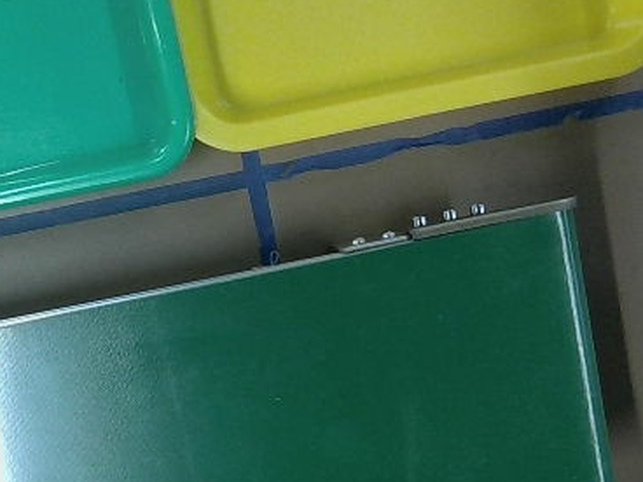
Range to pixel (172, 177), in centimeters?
About 45.2 cm
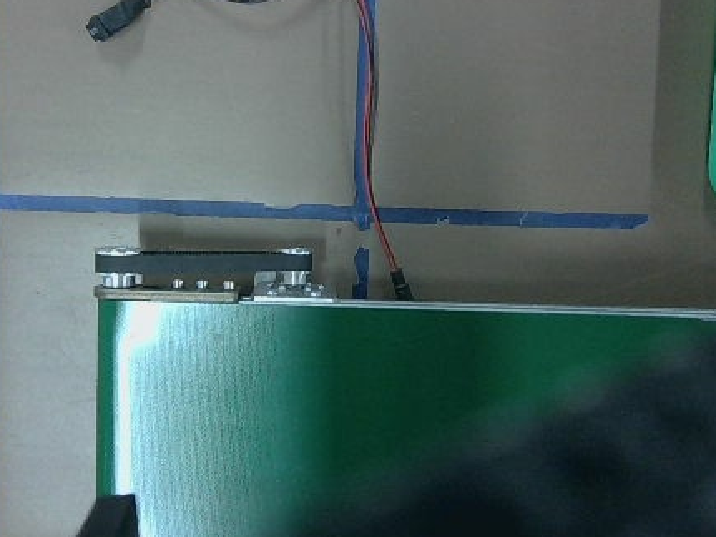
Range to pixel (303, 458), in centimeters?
About 44.1 cm
